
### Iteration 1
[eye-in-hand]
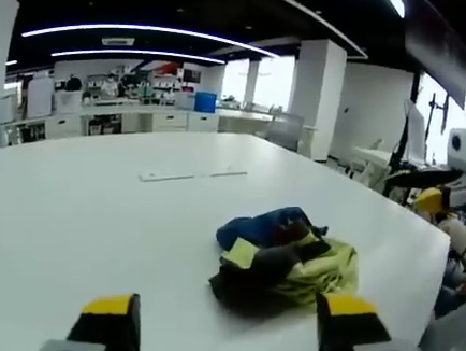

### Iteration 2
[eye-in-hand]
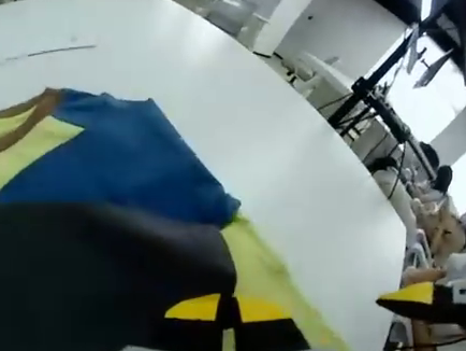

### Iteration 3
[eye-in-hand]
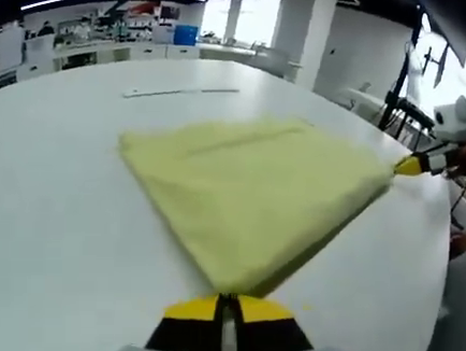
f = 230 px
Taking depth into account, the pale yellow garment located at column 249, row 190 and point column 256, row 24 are 225.9 in apart.
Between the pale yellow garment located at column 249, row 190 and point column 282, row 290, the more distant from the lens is the pale yellow garment located at column 249, row 190.
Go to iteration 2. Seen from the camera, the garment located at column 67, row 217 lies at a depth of 4.5 in.
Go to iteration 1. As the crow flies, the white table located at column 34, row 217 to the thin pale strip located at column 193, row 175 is 15.7 in.
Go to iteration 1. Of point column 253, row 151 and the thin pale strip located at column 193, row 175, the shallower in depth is the thin pale strip located at column 193, row 175.
